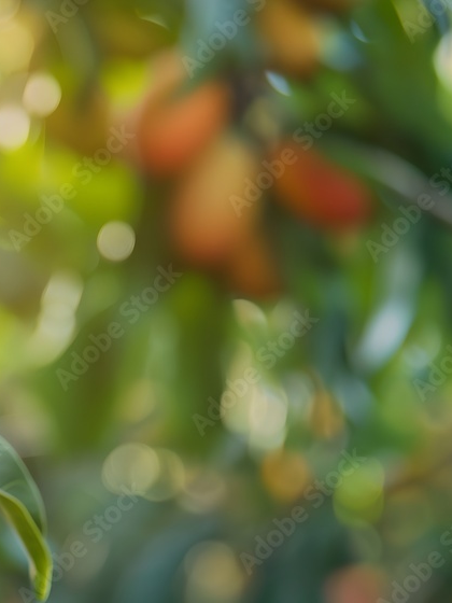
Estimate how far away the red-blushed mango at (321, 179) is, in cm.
233.0
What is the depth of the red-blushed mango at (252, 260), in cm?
244.0
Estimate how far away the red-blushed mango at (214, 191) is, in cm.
236.5
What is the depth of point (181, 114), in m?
2.354
